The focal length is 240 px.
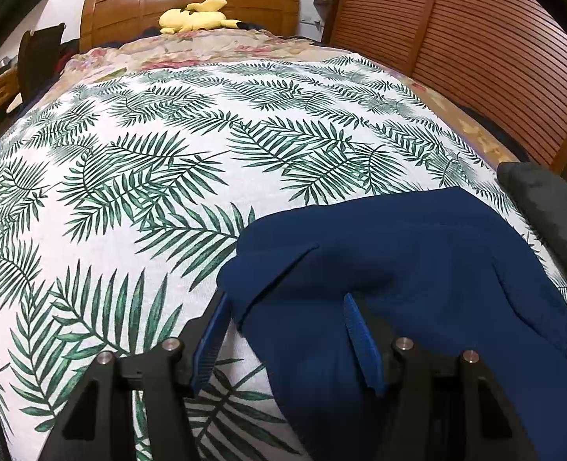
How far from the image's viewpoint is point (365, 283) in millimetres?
128

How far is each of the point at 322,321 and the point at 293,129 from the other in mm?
242

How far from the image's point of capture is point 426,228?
156mm

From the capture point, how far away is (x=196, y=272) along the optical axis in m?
0.143

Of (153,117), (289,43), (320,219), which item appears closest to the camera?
(320,219)

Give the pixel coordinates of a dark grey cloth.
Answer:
(556,224)

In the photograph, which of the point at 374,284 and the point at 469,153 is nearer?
the point at 374,284

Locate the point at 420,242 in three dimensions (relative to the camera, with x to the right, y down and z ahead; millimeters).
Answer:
(95, 8, 148)

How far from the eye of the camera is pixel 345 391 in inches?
3.55

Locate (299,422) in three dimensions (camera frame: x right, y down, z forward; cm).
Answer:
(0.7, 9.1, 8.8)

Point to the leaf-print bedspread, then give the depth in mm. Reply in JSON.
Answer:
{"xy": [132, 170], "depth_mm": 203}

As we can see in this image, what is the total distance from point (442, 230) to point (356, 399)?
0.139m

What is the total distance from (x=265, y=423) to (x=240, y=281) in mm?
78

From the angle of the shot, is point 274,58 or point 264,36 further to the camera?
point 264,36

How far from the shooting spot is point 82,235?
0.479ft

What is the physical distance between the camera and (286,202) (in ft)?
0.638

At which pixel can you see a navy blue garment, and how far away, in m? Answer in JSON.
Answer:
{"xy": [406, 264], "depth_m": 0.139}

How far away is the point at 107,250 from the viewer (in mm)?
142

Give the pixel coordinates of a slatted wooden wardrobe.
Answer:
(466, 40)

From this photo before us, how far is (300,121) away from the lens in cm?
30.4

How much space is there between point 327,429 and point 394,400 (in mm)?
55
